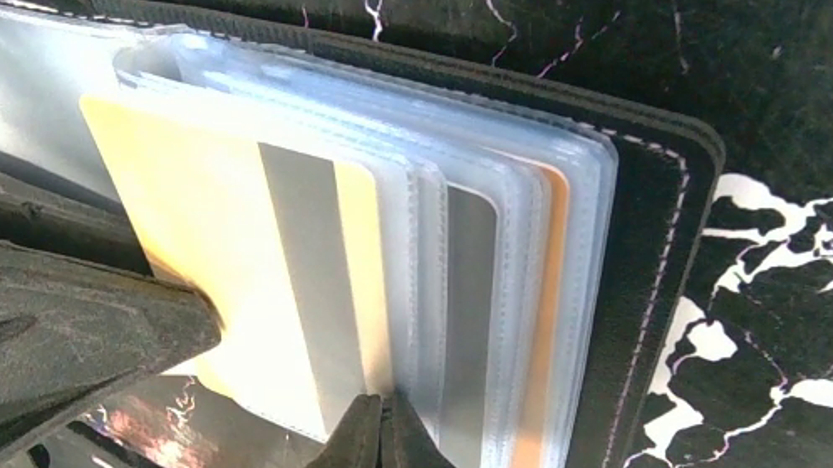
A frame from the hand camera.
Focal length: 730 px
[request] Compute the distance from the fingertips to the grey-faced card located at x=468, y=306. Answer in a sentence.
[reply] The distance from the fingertips to the grey-faced card located at x=468, y=306 is 0.043 m.
[request] What's the lateral misalignment of the orange-tan card located at x=198, y=222 relative to the jaws? Answer in a sentence.
[reply] The lateral shift required before the jaws line up with the orange-tan card located at x=198, y=222 is 0.032 m to the left.
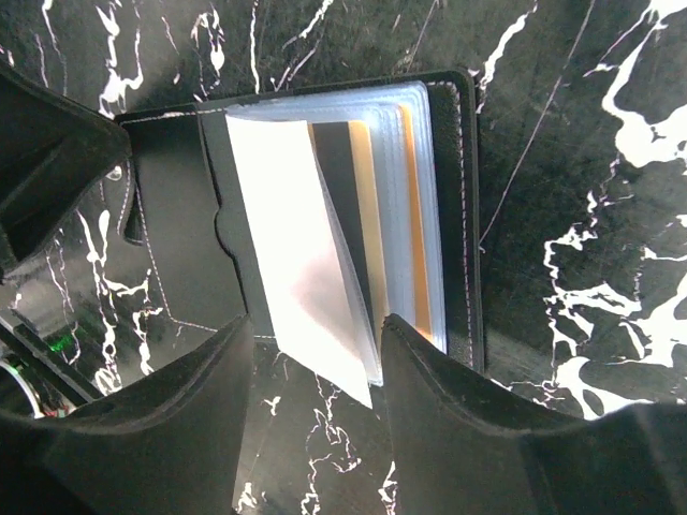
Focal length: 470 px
[request] Compute the distance from the fingertips to the pale leaf located at x=296, y=236. Answer in a sentence.
[reply] The distance from the fingertips to the pale leaf located at x=296, y=236 is 0.035 m.
